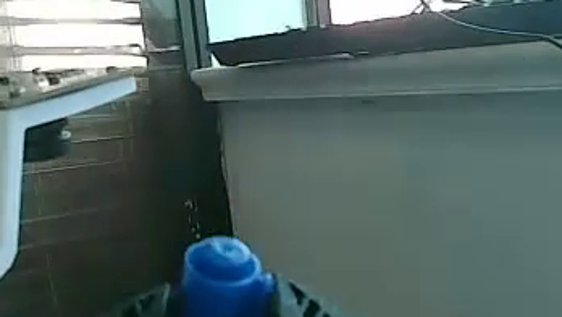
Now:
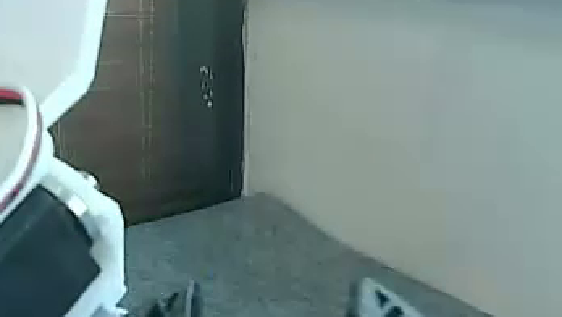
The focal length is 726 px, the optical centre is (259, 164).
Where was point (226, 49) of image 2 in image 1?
[208, 180]
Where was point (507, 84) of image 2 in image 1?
[475, 182]
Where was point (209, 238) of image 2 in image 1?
out of view
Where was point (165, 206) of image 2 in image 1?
out of view
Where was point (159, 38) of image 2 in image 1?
[141, 178]
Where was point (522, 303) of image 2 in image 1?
out of view
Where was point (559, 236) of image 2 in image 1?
out of view
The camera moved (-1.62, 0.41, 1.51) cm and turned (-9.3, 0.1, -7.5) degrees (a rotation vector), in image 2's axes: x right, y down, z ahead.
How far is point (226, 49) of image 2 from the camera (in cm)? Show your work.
Match in image 1: (208, 180)
Lens distortion: small
Without the rotation = (208, 180) rotated by (9.3, -0.1, 7.5) degrees = (212, 55)
Shift in x = 212 − 226 = -14 px
Pixels from centre = 212 − 259 = -47 px
Depth = (focal length × move right − pixels from centre × move ahead) ÷ shift = (726 × (-1.62) − (-47) × 1.51) ÷ (-14) = (-1176.12 − (-70.97)) ÷ (-14) = -1105.15 ÷ (-14) = 78.9 cm
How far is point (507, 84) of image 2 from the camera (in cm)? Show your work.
Match in image 1: (475, 182)
Lens distortion: small
Without the rotation = (475, 182) rotated by (9.3, -0.1, 7.5) degrees = (478, 92)
Shift in x = 478 − 507 = -29 px
Pixels from centre = 478 − 259 = 219 px
Depth = (focal length × move right − pixels from centre × move ahead) ÷ shift = (726 × (-1.62) − 219 × 1.51) ÷ (-29) = (-1176.12 − 330.69) ÷ (-29) = -1506.81 ÷ (-29) = 52.0 cm
